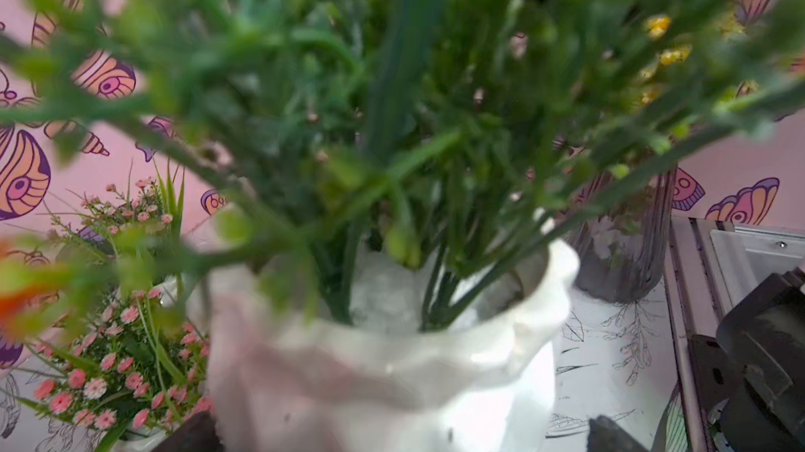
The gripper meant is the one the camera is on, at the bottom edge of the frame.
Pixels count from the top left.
how far is the pink plant @ (62, 401) away from the gripper tips
1: 3.8 centimetres
2: 6.9 centimetres
3: 23.5 centimetres
4: 12.7 centimetres
3

